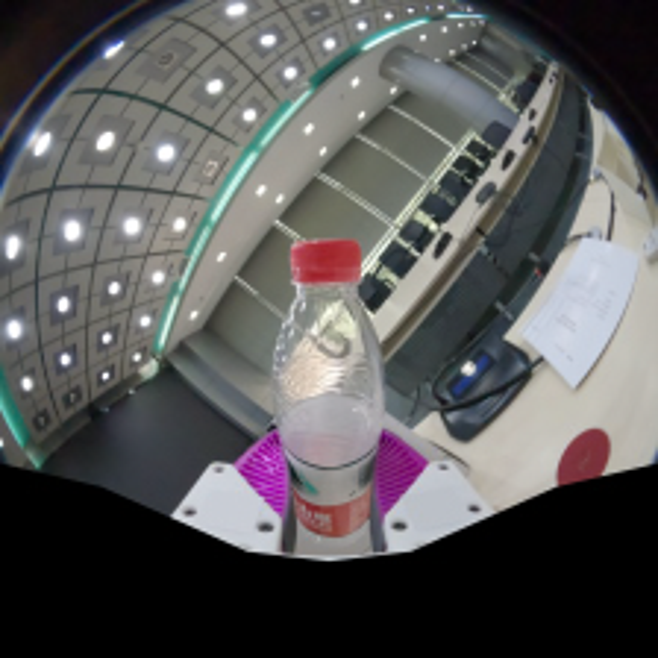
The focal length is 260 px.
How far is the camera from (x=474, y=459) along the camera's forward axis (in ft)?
1.092

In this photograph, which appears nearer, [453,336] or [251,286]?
[453,336]

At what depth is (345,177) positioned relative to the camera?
4.707 metres

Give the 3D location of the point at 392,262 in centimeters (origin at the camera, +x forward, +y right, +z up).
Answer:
(444.5, 111.0, 116.8)

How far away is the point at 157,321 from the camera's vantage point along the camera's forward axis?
3.245 meters

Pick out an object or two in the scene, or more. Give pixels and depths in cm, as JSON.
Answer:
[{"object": "red cap", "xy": [327, 262], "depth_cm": 8.5}]

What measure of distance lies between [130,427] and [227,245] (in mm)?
3207

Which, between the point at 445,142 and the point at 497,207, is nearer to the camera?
the point at 497,207

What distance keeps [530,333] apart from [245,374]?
16.031 ft

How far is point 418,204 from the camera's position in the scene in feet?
15.343

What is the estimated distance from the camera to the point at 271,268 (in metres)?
5.055

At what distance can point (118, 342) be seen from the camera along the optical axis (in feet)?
8.047

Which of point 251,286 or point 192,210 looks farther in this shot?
point 251,286

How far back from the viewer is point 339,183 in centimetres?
473.5

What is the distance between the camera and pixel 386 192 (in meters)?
4.698

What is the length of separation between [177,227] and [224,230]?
102.3 cm

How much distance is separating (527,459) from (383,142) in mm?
6091

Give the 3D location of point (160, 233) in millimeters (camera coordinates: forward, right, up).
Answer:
(2158, -1827, 1009)
